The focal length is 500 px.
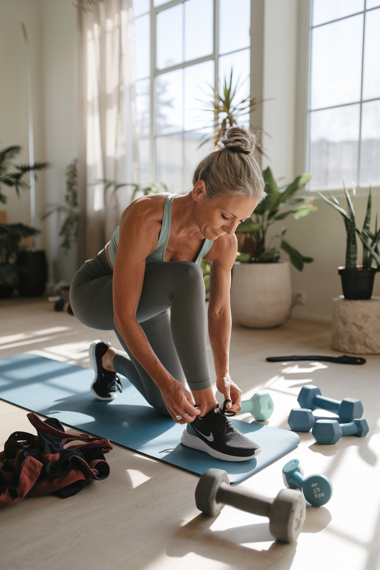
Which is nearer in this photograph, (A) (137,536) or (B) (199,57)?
(A) (137,536)

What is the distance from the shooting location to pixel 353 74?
10.1ft

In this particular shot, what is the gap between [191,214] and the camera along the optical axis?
4.40ft

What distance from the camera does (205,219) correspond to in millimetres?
1227

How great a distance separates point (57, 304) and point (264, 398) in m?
2.55

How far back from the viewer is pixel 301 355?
2.36 m

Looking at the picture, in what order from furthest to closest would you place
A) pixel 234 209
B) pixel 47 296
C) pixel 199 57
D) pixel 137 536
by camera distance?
pixel 47 296
pixel 199 57
pixel 234 209
pixel 137 536

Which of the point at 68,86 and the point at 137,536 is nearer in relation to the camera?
the point at 137,536

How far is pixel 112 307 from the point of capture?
1417 mm

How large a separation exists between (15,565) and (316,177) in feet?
9.71

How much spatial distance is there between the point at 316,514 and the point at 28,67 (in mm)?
5143

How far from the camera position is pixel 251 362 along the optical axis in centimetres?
227

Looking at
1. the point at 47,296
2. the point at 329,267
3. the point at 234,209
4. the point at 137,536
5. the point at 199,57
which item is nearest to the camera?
the point at 137,536

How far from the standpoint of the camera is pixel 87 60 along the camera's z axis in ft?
14.7

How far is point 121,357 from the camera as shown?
1.71m

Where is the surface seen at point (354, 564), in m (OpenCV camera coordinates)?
(0.29, 0.50, 0.88)

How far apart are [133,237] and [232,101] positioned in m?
2.63

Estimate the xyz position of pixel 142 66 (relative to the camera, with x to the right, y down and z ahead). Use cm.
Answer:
(-42, -194, 441)

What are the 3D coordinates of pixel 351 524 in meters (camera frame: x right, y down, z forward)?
(0.33, 0.49, 1.01)

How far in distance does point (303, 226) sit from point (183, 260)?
81.2 inches

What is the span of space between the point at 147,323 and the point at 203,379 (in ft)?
1.16

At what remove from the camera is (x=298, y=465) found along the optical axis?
113cm

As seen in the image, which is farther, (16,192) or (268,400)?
(16,192)
